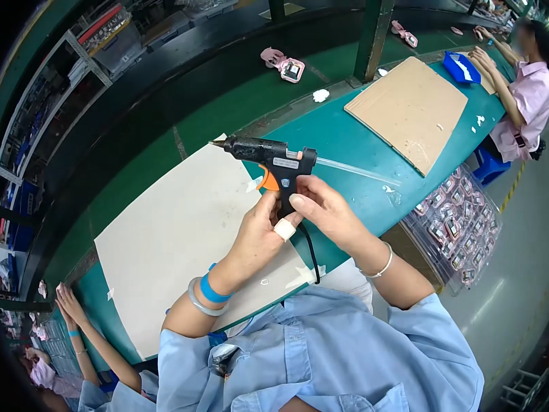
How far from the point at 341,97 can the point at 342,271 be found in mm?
429

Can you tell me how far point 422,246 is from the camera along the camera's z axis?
61.1 centimetres

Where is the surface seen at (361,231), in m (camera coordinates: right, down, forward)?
(0.112, 0.034, 0.257)

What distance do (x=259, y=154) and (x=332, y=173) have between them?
0.21 m

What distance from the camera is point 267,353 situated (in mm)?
222

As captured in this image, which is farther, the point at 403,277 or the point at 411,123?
the point at 411,123

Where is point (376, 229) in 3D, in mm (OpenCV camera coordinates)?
(188, 45, 355)

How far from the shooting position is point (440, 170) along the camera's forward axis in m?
0.36

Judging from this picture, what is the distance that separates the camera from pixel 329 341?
0.782 ft

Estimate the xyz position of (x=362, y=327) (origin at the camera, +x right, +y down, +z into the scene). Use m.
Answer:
(0.124, 0.181, 0.253)

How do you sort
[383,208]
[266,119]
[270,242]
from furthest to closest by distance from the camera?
[266,119] → [383,208] → [270,242]

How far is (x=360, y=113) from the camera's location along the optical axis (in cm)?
41.4

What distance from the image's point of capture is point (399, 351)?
6.82 inches

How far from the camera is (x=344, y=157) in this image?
0.40 m

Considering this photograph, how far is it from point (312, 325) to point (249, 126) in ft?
1.38

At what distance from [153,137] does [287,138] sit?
15.10 inches

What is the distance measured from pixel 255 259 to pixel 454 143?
1.727 feet

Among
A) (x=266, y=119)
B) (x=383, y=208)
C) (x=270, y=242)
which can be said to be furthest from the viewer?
(x=266, y=119)

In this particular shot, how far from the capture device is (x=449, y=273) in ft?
1.83

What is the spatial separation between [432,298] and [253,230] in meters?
0.30

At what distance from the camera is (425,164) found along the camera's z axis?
0.37 m

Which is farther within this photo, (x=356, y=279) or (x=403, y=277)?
(x=356, y=279)
